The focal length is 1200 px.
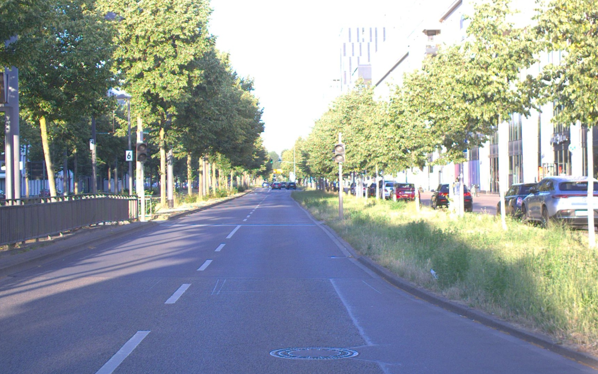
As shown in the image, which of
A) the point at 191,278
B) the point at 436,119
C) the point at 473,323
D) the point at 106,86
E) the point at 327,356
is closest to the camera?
the point at 327,356

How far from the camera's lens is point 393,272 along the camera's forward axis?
19574 millimetres

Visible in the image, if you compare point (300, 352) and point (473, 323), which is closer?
point (300, 352)

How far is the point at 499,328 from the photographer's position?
12.6 meters

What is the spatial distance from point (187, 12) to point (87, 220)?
21490 millimetres

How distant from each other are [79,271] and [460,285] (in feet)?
24.8

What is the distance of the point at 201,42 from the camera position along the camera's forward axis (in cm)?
4943

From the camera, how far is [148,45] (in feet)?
161

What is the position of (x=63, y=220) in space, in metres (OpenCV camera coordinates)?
(-5.41, 0.76, 27.45)

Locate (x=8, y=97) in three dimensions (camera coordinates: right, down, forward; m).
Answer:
(-5.77, -1.76, 23.71)

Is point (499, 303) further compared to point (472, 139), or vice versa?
point (472, 139)

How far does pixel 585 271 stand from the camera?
678 inches

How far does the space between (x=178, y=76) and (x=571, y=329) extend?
39.0 m

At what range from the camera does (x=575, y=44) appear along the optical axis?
22.9m

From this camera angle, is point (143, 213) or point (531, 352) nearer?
point (531, 352)

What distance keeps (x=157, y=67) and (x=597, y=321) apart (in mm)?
38895

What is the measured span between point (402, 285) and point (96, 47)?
14.3 m

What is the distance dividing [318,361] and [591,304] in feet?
12.8

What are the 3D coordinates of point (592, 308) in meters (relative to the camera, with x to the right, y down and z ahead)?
(3.09, 1.27, 12.62)

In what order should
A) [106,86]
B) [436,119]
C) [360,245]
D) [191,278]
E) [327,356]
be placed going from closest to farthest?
[327,356], [191,278], [360,245], [106,86], [436,119]

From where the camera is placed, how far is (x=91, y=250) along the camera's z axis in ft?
87.0

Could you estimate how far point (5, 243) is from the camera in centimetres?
2155

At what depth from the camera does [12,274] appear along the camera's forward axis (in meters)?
19.1
